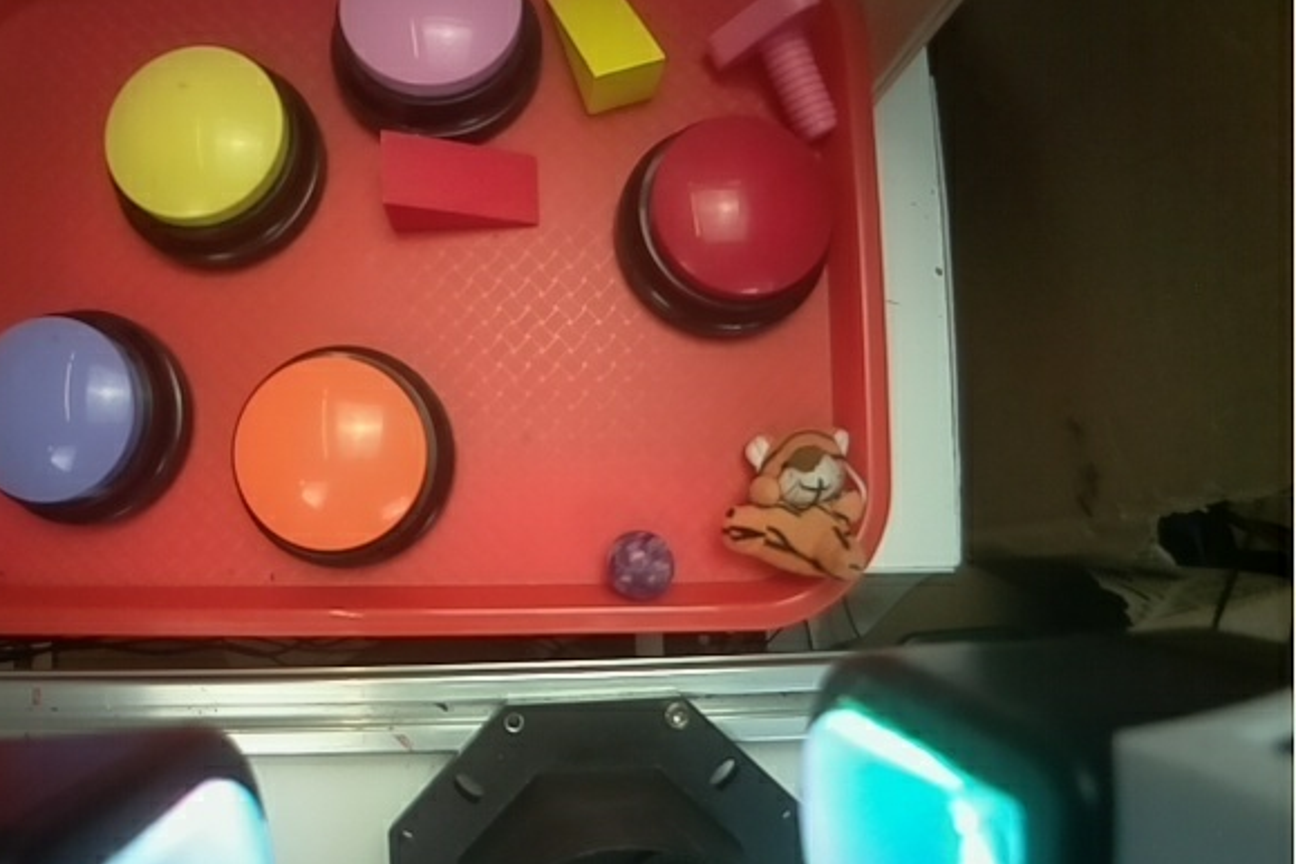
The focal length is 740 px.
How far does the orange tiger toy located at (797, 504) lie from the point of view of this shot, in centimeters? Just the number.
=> 28.4
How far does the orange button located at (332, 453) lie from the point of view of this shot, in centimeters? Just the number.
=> 27.3
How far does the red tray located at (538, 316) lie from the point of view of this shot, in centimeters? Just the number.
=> 30.8
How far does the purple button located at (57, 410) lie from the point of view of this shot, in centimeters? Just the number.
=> 26.9
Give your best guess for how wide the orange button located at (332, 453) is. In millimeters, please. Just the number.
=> 79
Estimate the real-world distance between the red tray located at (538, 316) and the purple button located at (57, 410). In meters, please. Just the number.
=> 0.190
